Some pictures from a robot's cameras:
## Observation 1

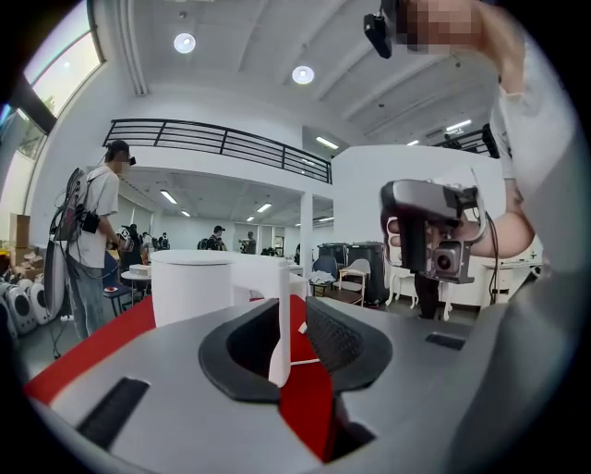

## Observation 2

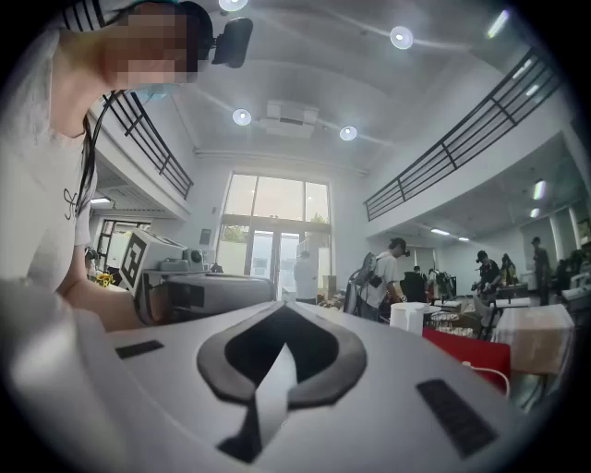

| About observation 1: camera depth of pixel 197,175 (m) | 2.74 |
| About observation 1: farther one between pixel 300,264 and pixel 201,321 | pixel 300,264 |
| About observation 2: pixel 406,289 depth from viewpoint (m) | 2.15 |
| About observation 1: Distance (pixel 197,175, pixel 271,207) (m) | 2.58 |
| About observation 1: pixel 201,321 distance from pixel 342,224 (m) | 3.78 |
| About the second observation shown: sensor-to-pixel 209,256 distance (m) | 3.61 |
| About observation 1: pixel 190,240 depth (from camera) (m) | 5.04 |
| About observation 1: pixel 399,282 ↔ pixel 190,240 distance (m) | 6.97 |
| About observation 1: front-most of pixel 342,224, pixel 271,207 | pixel 342,224 |
